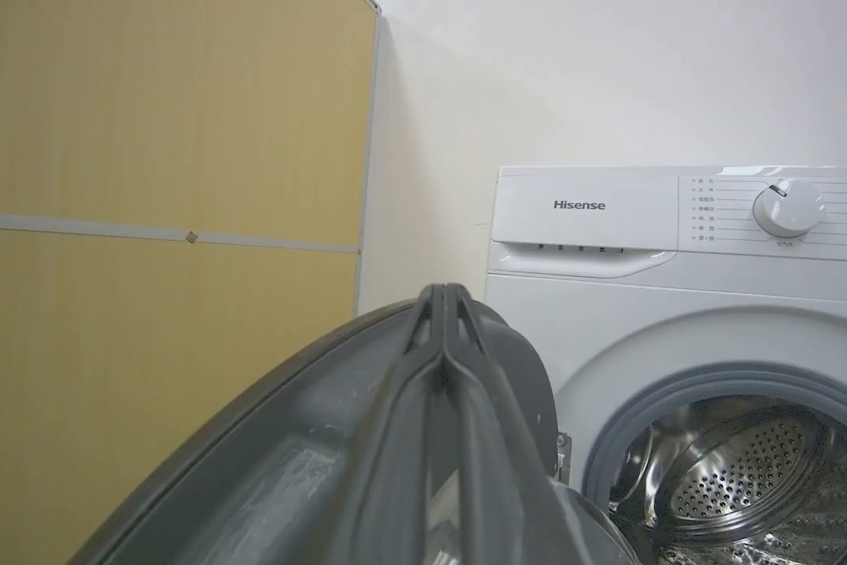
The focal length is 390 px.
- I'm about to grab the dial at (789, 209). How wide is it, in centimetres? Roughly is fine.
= 6
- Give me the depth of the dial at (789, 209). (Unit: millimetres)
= 364
